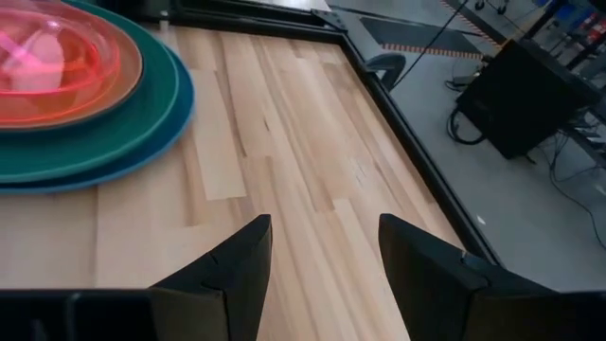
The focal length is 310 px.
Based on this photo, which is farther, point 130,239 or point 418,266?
point 130,239

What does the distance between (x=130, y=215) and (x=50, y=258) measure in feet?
0.20

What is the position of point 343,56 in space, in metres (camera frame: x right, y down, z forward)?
(0.077, -0.215, 0.565)

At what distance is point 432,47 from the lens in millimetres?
2866

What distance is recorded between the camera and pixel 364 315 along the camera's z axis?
0.947ft

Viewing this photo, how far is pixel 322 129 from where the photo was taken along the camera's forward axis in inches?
16.77

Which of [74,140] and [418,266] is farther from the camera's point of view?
[74,140]

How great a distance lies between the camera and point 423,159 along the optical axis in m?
0.43

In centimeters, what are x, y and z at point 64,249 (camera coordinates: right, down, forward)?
(-18.8, 6.1, 24.0)

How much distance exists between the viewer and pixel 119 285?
238mm

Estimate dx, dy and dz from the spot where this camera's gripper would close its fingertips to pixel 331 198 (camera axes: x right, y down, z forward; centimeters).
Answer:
(2.5, 1.2, 25.0)

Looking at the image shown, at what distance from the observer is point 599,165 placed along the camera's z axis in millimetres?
2398

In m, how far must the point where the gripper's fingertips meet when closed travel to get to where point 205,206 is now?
0.22

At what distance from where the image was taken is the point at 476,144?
2087 millimetres

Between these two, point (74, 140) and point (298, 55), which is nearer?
point (74, 140)

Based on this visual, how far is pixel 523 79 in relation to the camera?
1926 mm

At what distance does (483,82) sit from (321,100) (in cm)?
213.0

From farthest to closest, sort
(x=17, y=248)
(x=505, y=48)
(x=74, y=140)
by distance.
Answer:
(x=505, y=48) > (x=74, y=140) > (x=17, y=248)

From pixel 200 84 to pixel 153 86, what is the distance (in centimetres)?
7.4

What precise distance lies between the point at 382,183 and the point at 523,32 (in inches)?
132.44

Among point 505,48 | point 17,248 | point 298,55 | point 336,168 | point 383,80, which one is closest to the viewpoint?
point 17,248

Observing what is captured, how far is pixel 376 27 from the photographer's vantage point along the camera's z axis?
2.73m

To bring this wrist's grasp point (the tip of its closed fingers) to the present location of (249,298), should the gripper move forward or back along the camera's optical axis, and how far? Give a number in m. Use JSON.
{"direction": "back", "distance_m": 0.036}

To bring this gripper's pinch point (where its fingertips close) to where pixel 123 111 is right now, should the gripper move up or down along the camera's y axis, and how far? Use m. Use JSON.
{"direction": "up", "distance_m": 0.080}

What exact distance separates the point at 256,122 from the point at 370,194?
0.17m

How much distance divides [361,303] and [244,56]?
37.9 cm

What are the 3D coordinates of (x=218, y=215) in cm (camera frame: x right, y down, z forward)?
(-8.2, 4.2, 30.0)
